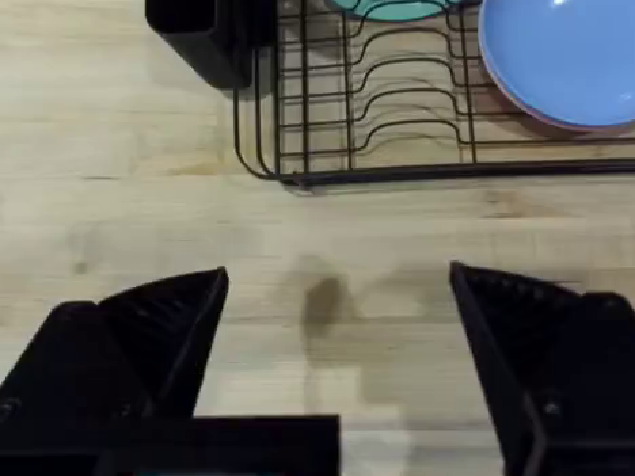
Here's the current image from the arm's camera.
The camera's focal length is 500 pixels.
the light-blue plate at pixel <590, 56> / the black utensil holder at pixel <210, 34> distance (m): 0.312
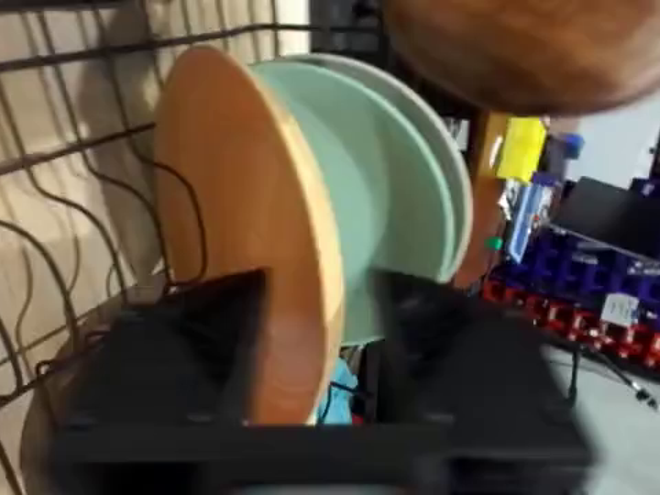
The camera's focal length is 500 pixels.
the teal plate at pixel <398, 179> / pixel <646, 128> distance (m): 3.528
